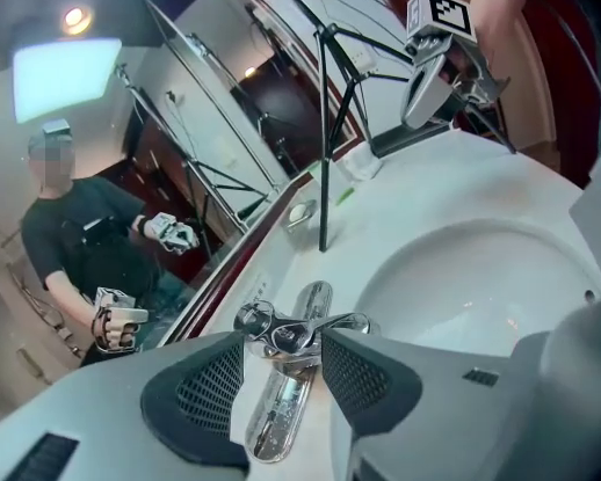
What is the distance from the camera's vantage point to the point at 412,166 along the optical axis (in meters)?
0.47

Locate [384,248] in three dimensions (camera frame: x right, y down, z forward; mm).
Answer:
(149, 14, 297)

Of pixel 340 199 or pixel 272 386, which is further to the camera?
pixel 340 199

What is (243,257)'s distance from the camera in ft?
0.97

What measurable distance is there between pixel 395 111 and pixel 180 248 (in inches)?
35.51

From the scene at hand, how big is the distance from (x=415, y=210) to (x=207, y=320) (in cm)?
41.8

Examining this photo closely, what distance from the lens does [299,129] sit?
0.73m

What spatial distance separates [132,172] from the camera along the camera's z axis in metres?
1.14

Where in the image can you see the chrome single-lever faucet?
[281,407]

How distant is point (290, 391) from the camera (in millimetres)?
174

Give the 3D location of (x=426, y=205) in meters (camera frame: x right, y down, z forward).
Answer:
(0.255, -0.070, 0.315)

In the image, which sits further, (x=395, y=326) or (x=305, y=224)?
(x=305, y=224)

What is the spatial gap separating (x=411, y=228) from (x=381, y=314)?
6.74 inches

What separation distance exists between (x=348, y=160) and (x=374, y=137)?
15.7 cm

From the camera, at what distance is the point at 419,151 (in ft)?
1.69

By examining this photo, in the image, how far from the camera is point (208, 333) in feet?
0.66

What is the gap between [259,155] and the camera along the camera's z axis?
0.79m

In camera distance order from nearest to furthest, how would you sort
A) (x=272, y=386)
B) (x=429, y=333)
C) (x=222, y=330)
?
(x=429, y=333)
(x=272, y=386)
(x=222, y=330)
